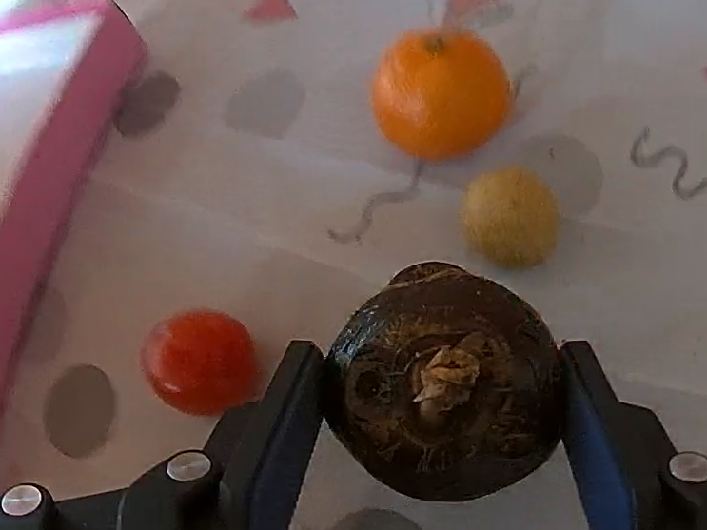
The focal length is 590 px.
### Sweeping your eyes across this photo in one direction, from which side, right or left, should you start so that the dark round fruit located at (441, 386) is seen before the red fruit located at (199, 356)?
right

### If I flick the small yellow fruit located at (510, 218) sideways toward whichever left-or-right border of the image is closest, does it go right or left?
right

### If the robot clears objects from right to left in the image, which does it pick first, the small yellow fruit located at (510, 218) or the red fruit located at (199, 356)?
the small yellow fruit

